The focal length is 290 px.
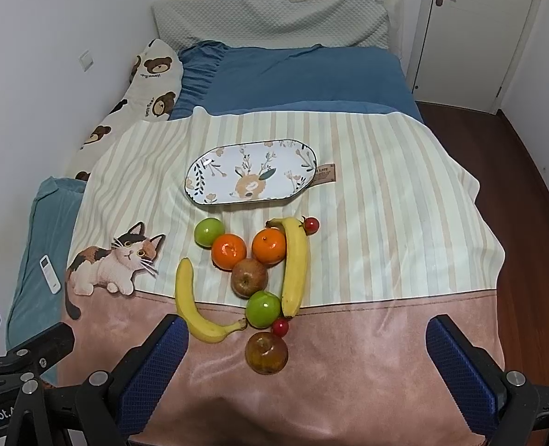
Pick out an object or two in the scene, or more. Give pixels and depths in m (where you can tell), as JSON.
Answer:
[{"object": "oval floral plate", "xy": [250, 172], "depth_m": 0.611}, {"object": "door", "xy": [481, 8]}]

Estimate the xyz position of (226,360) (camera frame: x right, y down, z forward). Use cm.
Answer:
(-8.0, 21.6, 41.0)

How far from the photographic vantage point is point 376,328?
1.268 ft

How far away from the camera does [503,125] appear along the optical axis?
1.717m

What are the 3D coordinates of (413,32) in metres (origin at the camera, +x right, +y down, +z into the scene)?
(0.878, -1.302, 1.423)

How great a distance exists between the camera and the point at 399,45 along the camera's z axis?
146.2 cm

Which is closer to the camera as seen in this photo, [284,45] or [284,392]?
[284,392]

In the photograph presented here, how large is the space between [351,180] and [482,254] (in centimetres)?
28.5

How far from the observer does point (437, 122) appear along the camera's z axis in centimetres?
174.1

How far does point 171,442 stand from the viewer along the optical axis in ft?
1.166

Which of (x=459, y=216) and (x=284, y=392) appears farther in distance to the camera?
(x=459, y=216)

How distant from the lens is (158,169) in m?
0.622

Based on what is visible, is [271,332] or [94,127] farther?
[94,127]

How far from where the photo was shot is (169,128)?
719mm

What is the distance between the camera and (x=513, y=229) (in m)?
1.223

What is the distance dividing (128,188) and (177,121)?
24.0cm

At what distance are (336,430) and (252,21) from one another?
76.44 inches

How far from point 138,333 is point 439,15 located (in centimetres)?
219.7
